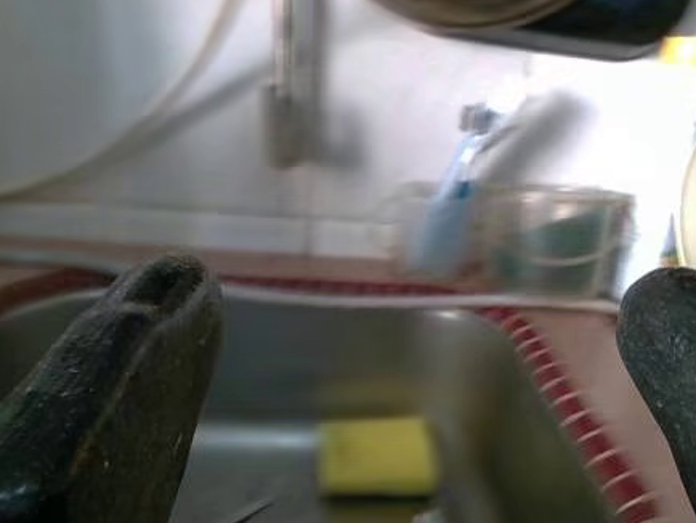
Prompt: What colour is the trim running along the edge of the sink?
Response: Red with pale stripes

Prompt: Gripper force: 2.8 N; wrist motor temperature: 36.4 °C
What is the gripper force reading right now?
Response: 2.8 N

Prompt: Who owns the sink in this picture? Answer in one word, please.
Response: Unknown

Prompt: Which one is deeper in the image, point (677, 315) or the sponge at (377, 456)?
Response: the sponge at (377, 456)

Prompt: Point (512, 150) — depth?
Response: about 607 mm

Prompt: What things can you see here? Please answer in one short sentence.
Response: I can see a metal sink with a sponge in it, a blue-handled brush, a clear container, a hose or cable on the wall, and dark gripper fingers.

